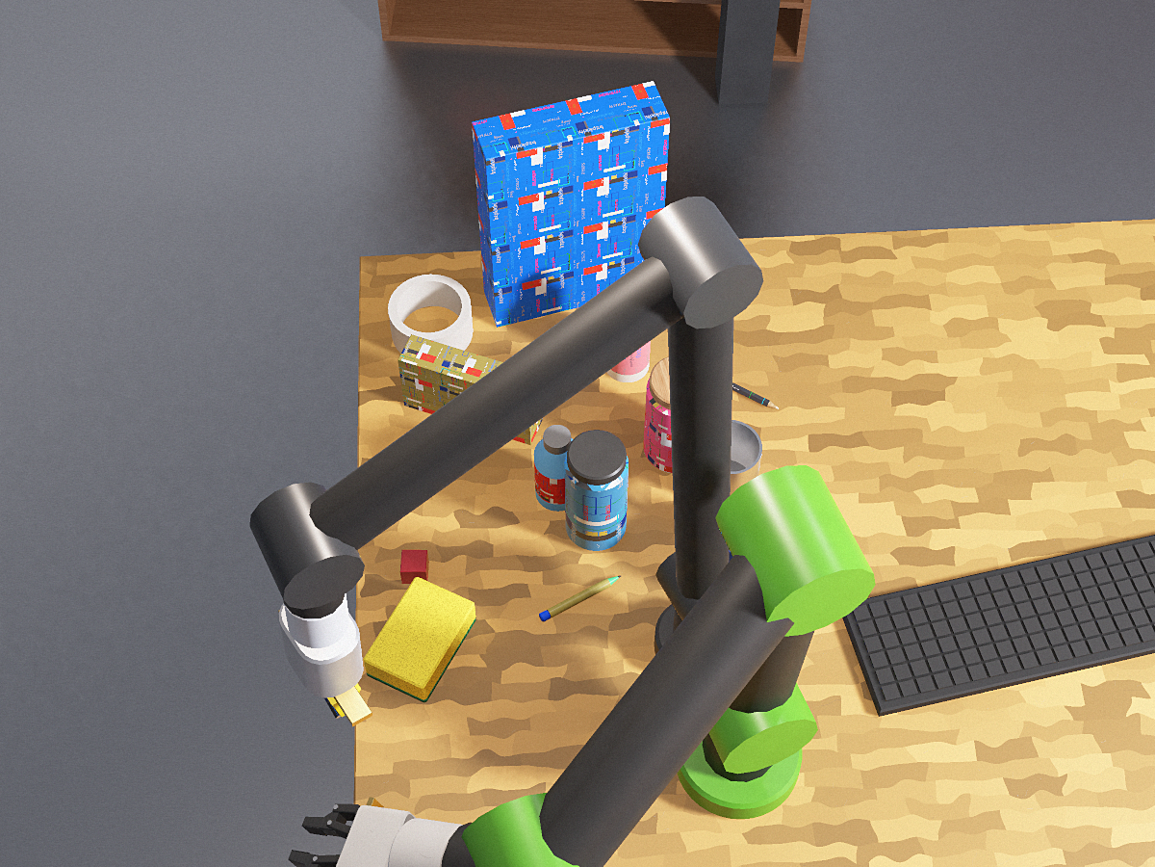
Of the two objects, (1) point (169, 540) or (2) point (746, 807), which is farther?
(1) point (169, 540)

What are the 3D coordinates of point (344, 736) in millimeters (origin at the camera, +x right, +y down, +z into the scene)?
(-352, 456, 2692)

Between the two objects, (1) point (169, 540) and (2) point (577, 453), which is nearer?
(2) point (577, 453)

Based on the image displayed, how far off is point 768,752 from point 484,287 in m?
0.725

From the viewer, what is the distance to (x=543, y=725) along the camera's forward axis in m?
1.845

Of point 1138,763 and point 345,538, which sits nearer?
point 345,538

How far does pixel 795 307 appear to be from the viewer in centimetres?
214.6

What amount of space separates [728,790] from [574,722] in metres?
0.180

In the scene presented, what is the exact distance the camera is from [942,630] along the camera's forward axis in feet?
6.188

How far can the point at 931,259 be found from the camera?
7.173 feet

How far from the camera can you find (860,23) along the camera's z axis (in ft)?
11.593

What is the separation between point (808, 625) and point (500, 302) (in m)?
0.744

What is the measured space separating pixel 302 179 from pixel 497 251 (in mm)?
1387

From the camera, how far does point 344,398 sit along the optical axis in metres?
3.036

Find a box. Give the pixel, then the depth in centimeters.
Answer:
(567,197), 197.5 centimeters

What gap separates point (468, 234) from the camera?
10.615 feet

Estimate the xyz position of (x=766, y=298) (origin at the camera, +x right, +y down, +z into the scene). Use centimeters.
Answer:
(22.8, -16.3, 215.4)

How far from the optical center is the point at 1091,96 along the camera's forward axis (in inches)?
134.74
